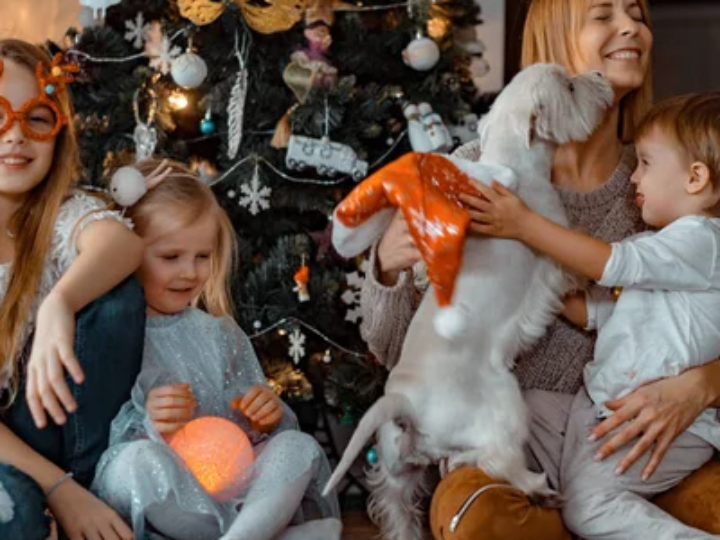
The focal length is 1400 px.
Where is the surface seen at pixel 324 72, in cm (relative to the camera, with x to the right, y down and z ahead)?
(-8, -43, 307)

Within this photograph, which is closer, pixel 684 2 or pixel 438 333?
pixel 438 333

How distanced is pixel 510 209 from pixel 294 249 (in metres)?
1.13

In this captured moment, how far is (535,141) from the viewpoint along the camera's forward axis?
2109 mm

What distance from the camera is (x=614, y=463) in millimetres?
2120

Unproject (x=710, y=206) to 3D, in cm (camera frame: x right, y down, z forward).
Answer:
(55, -10, 218)

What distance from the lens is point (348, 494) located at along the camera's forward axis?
11.1 feet

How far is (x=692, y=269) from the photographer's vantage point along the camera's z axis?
2.09 meters

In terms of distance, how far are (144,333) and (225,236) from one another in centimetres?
27

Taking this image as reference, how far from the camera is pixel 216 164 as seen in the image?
3.29m

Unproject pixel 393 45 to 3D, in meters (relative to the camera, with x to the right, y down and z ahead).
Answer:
(0.07, -0.50, 3.15)

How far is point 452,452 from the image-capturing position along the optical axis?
205cm

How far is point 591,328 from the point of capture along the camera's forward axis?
2237 millimetres

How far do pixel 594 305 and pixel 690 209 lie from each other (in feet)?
0.69

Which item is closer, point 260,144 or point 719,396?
point 719,396

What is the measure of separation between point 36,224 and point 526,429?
0.81 meters

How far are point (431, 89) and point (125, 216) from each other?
42.4 inches

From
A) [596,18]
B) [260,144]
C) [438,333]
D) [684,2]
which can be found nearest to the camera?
[438,333]

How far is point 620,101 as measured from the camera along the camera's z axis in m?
2.49

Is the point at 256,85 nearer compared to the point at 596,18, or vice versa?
the point at 596,18

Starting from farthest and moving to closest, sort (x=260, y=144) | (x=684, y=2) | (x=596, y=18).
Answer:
(x=684, y=2) → (x=260, y=144) → (x=596, y=18)

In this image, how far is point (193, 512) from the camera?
202 centimetres

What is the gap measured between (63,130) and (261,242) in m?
1.03
